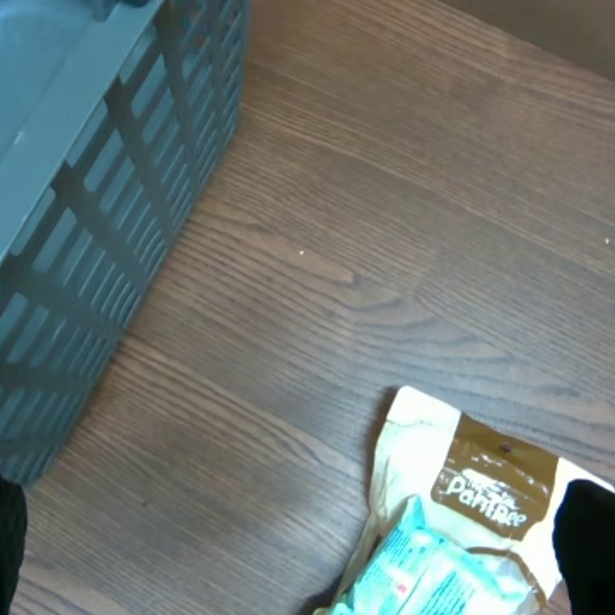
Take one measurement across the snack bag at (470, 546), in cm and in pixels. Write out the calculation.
Physical size ~ 12.8 cm
Edges: (370, 500), (556, 587)
Size in pixels = sqrt((556 - 370)**2 + (587 - 500)**2) = 205 px
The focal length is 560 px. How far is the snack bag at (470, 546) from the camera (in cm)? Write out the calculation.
Distance from the camera = focal length * physical size / size in pixels = 560 * 12.8 / 205 = 35.0 cm
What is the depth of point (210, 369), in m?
0.408
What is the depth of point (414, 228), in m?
0.432
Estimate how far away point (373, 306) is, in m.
0.419
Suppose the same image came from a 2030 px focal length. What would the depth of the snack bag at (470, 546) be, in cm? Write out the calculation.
Distance from the camera = focal length * physical size / size in pixels = 2030 * 12.8 / 205 = 126.8 cm
